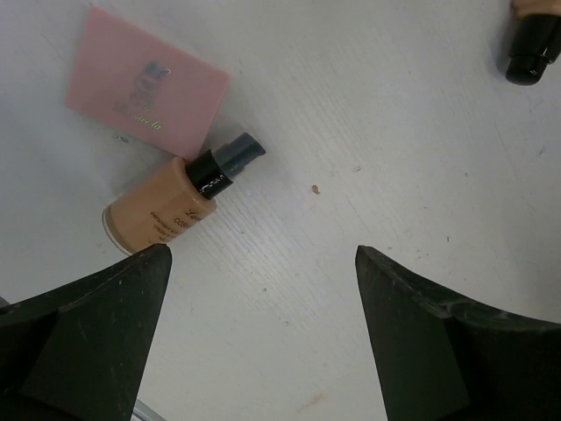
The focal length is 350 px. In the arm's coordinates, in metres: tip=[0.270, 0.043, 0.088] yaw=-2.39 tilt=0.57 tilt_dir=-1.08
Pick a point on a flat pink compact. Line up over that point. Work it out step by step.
Flat pink compact: pixel (144, 92)
Spot straight below the gripper: (247, 202)
Offset right in the image ≈ -0.055 m
Offset up in the image ≈ 0.065 m
Image right, in the arm's axes = (cos(yaw), sin(yaw)) = (cos(-2.39), sin(-2.39)) = (-0.731, -0.683)
Image up, in the arm's axes = (-sin(yaw), cos(yaw)) = (0.683, -0.731)
Move = offset right × image right + offset up × image up = -0.055 × (-0.731, -0.683) + 0.065 × (0.683, -0.731) = (0.085, -0.010) m
New position = tip + move = (0.270, 0.043) + (0.085, -0.010) = (0.355, 0.033) m
Distance to move = √(0.085² + (-0.010)²) = 0.086 m
Already lined up (within 0.02 m)? 0.086 ≥ 0.02, so no
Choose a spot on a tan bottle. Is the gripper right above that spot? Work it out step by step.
Tan bottle: pixel (166, 215)
Spot straight below the gripper: (247, 202)
Offset right in the image ≈ -0.045 m
Offset up in the image ≈ 0.005 m (measured parallel to the ground, though from here the point appears below the landing spot)
Image right, in the arm's axes = (cos(yaw), sin(yaw)) = (cos(-2.39), sin(-2.39)) = (-0.731, -0.683)
Image up, in the arm's axes = (-sin(yaw), cos(yaw)) = (0.683, -0.731)
Move = offset right × image right + offset up × image up = -0.045 × (-0.731, -0.683) + 0.005 × (0.683, -0.731) = (0.036, 0.027) m
New position = tip + move = (0.270, 0.043) + (0.036, 0.027) = (0.306, 0.070) m
Distance to move = √(0.036² + 0.027²) = 0.045 m
Lined up (within 0.02 m)? 0.045 ≥ 0.02, so no
